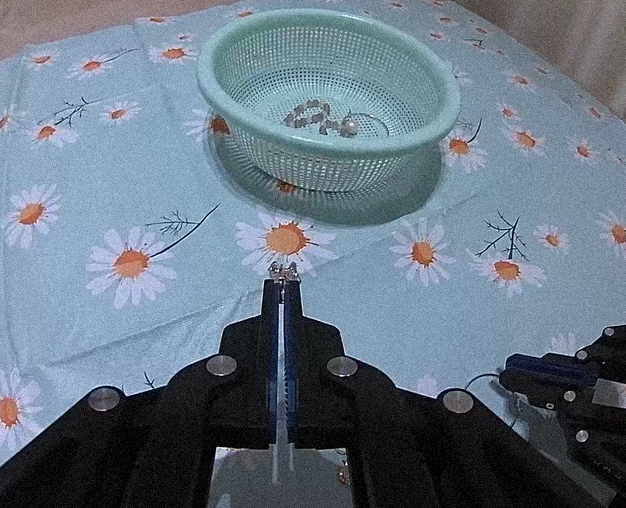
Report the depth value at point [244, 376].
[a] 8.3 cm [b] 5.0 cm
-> a
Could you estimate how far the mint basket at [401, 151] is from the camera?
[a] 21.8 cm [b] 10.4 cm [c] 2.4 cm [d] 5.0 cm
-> a
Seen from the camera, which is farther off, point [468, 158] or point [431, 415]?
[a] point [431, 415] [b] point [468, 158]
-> b
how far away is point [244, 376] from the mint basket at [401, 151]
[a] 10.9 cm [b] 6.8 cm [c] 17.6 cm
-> c
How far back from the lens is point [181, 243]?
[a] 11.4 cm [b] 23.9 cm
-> b
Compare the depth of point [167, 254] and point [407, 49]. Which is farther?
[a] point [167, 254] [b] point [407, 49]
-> b
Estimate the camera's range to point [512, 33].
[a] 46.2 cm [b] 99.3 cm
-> b
